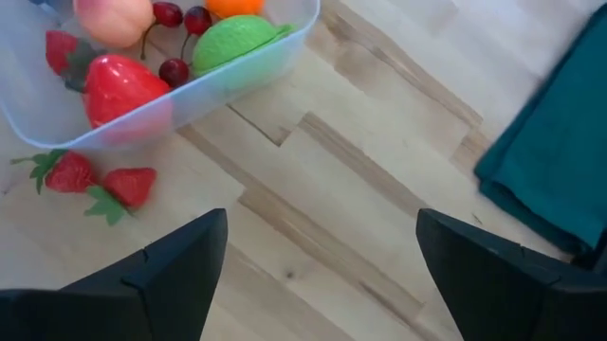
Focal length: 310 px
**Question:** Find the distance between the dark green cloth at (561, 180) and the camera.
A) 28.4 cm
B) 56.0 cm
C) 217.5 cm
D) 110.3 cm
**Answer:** A

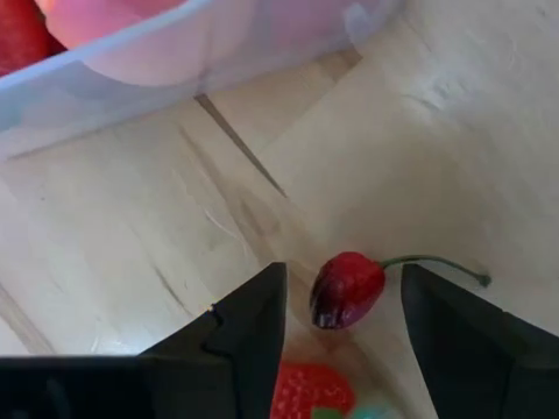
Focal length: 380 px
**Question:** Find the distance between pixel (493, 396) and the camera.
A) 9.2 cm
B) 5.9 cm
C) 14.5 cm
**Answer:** B

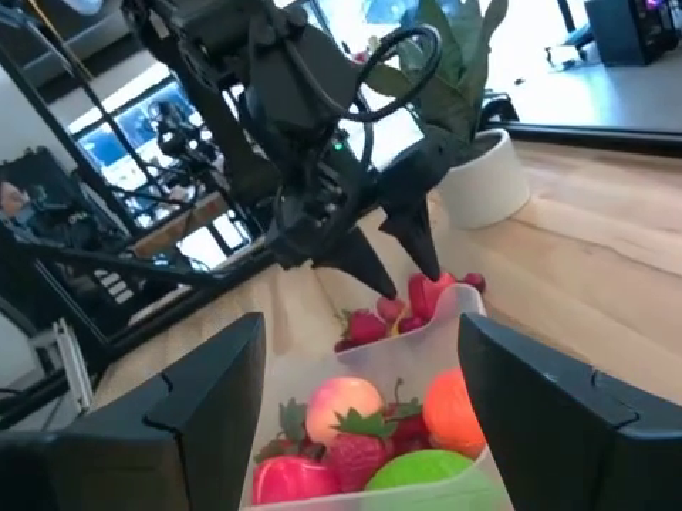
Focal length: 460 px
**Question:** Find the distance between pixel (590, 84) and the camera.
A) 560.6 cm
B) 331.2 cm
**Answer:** B

